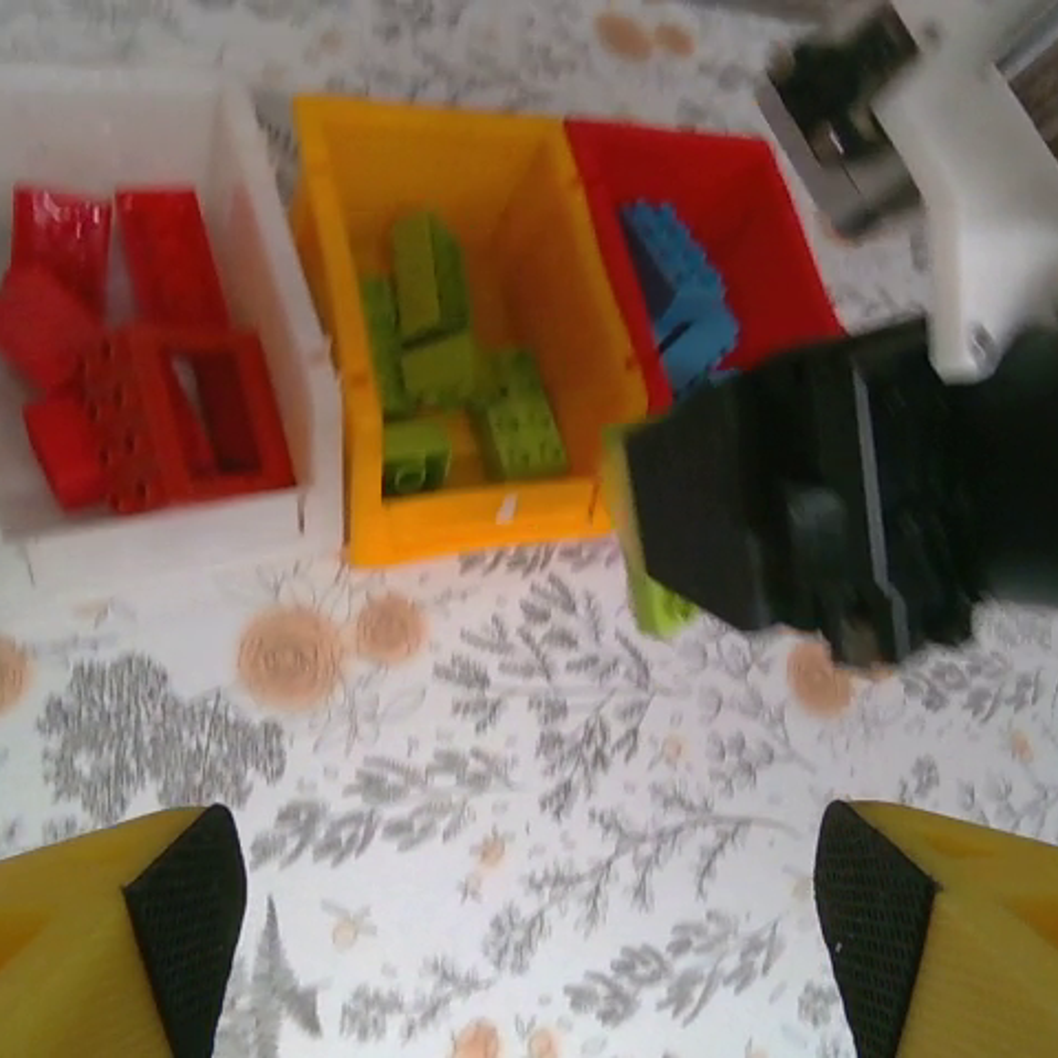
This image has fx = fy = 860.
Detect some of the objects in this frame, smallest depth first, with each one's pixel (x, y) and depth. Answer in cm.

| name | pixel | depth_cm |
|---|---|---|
| red toy block | [131, 393] | 28.5 |
| red toy block | [60, 435] | 30.0 |
| red toy block | [67, 234] | 33.0 |
| red toy block | [170, 263] | 34.4 |
| yellow plastic bin | [508, 186] | 39.7 |
| blue toy block | [677, 283] | 40.6 |
| red plastic bin | [730, 190] | 43.8 |

